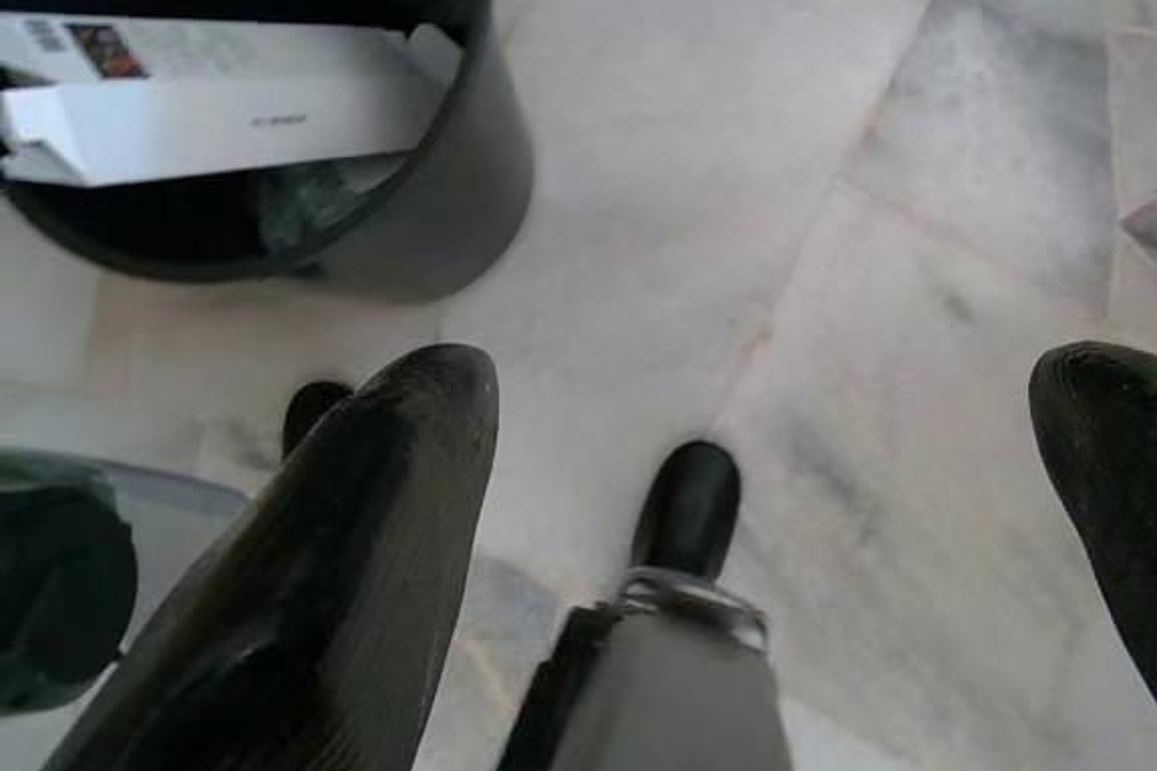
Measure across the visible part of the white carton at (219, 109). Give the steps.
Physical size: about 9.1 cm
Opposite edges: (217, 171), (223, 22)
Size in the image = sqrt((223 - 217)^2 + (171 - 22)^2) = 149 px
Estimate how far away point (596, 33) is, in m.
0.693
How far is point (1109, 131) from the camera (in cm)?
65.4
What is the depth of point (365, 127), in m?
0.538
